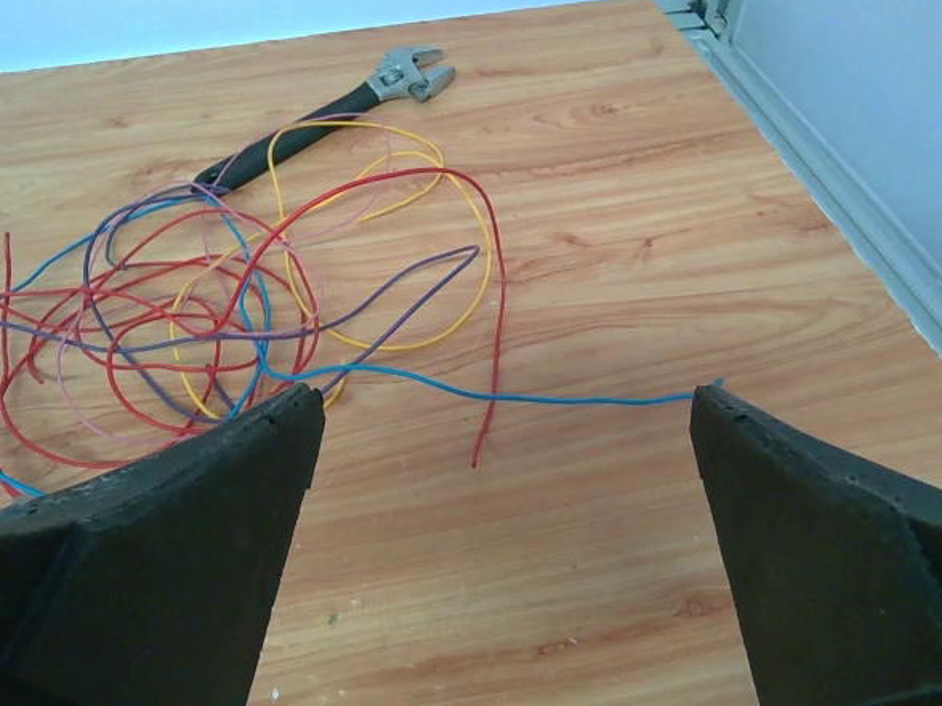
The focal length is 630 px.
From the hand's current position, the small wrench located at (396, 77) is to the left.
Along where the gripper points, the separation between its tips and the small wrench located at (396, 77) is 30.7 cm.
